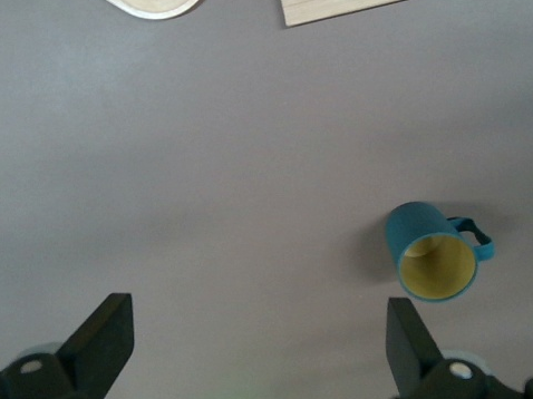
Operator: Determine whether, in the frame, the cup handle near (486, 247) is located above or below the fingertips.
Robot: Above
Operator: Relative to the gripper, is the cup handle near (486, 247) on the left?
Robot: No
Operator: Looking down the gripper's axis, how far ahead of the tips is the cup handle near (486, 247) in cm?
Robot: 29.0 centimeters
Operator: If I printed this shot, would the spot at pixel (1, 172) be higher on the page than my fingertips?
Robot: Yes
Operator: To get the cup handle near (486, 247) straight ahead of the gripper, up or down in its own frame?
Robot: Down
